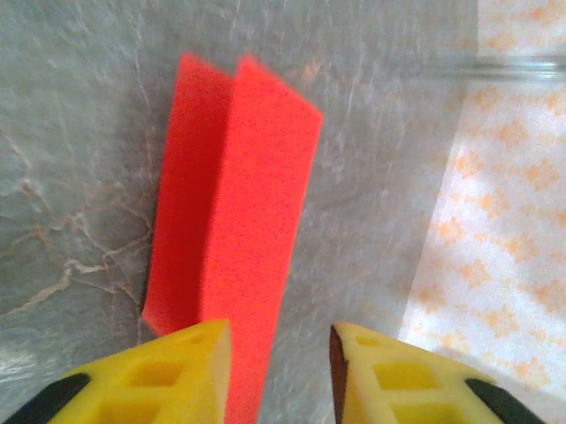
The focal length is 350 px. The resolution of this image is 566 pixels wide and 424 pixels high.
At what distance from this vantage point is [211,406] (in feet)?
0.225

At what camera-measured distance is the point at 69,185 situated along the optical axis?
3.98 inches

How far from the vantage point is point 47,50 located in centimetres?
8.9

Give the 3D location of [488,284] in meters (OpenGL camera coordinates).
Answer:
(0.400, -0.137, -0.657)

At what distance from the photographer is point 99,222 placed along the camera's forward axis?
0.365 feet

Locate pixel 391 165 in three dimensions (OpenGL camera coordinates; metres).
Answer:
(0.118, 0.049, -0.363)

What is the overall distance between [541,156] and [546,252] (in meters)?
0.178

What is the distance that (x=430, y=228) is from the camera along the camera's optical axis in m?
0.693

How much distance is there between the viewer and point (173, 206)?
129mm

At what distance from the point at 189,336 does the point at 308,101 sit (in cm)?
15.4

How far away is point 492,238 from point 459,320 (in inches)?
6.70

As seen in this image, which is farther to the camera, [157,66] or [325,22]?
[325,22]

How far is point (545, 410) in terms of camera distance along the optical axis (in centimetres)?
57.5

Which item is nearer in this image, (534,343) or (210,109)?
(210,109)

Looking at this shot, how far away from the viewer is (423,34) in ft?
1.152

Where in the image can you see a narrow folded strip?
[256, 221]

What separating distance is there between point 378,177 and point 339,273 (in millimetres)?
103

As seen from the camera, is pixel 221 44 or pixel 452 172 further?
pixel 452 172
